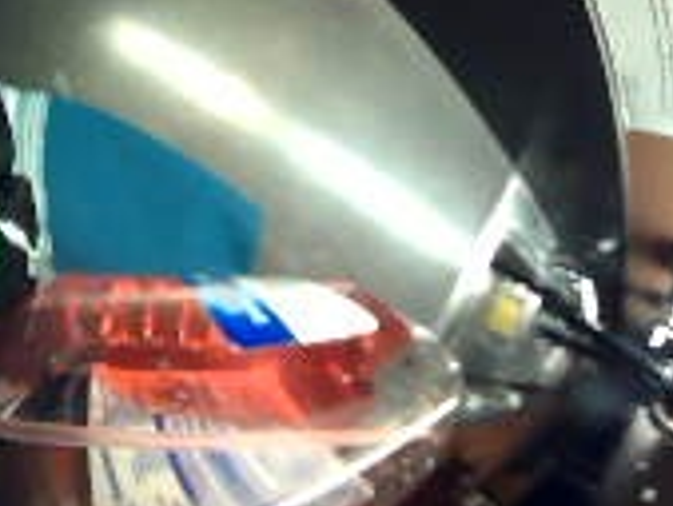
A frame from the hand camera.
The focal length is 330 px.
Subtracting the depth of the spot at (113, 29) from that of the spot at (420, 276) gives 10.2 in.
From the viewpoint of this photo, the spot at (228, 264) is 11.8 in away.
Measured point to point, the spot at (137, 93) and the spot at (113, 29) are 2.5 in apart.
